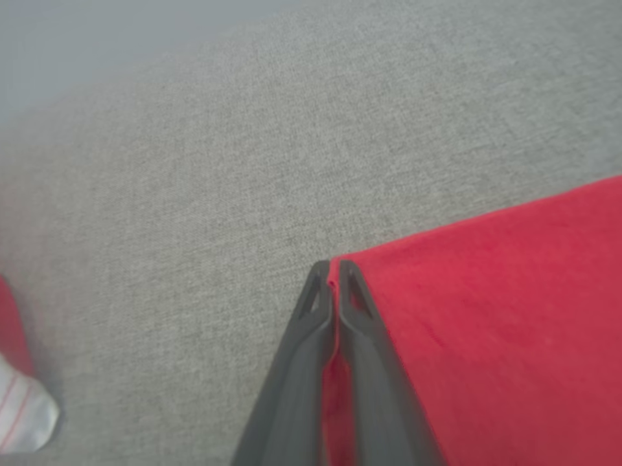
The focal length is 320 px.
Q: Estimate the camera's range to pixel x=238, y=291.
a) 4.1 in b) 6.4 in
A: a
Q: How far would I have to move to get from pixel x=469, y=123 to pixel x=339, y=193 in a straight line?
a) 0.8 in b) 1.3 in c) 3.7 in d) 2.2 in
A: d
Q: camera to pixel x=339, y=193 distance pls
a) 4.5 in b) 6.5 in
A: a
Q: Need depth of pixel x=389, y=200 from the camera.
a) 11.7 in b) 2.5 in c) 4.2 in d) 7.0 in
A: c
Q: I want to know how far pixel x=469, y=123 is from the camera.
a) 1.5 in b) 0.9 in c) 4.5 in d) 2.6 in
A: c
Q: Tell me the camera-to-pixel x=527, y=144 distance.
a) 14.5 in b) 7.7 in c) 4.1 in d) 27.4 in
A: c
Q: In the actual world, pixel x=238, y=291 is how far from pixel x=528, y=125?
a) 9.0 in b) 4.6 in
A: b
